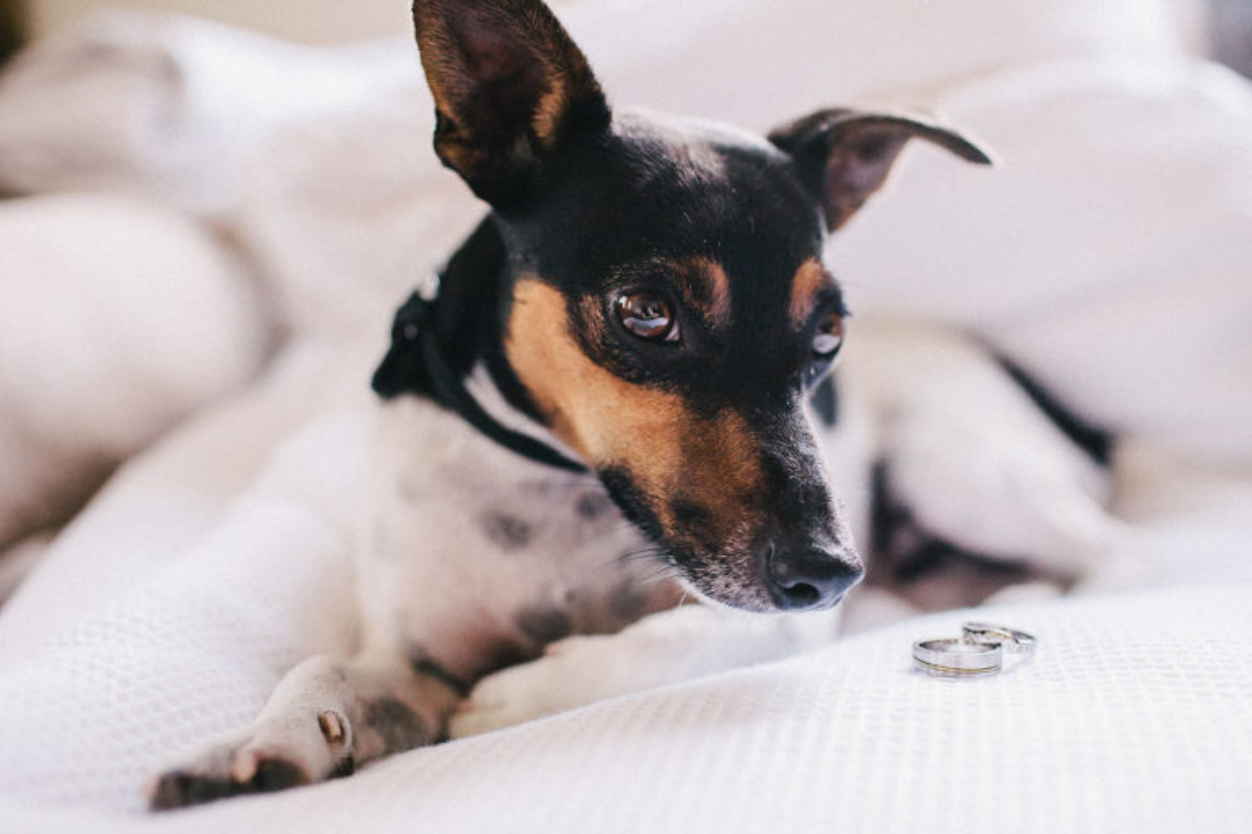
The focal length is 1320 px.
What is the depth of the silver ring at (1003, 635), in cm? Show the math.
Opposite edges: (961, 627), (1035, 645)
Physical span ≈ 2.0 cm
Apparent span = √((1035 − 961)² + (645 − 627)²) = 76 px
Depth = focal length × physical span / apparent span = 1320 × 2.0 / 76 = 34.7 cm
